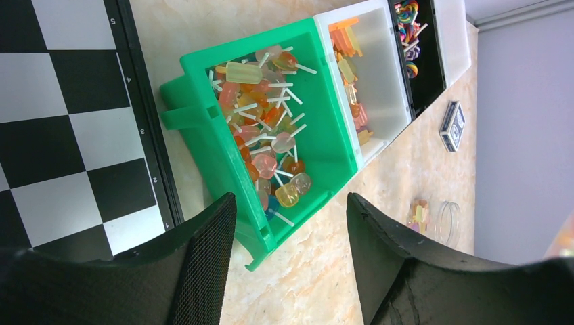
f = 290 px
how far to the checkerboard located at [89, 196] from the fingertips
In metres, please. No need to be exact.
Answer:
0.13 metres.
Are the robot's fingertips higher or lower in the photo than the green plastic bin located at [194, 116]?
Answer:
Lower.
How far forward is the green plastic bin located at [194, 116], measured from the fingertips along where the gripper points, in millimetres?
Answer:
60 millimetres.
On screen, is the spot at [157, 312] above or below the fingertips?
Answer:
Below.
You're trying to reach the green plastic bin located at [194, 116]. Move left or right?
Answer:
Left.
